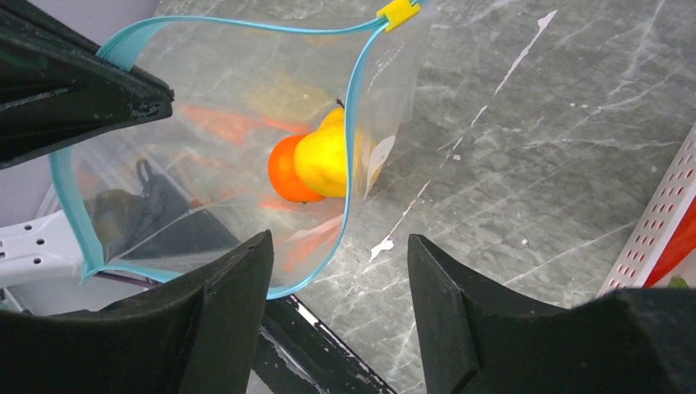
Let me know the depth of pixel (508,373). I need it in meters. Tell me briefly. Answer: 0.058 metres.
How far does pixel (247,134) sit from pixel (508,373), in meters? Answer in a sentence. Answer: That's roughly 0.474 metres.
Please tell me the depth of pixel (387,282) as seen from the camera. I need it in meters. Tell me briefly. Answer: About 0.413 metres.
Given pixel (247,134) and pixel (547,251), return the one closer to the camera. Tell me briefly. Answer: Pixel (547,251).
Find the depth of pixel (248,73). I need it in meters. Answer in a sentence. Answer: It's roughly 0.488 metres from the lens.
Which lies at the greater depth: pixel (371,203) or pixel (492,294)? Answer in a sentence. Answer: Pixel (371,203) is deeper.
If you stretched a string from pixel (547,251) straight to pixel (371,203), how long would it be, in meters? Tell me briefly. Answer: Close to 0.192 metres.
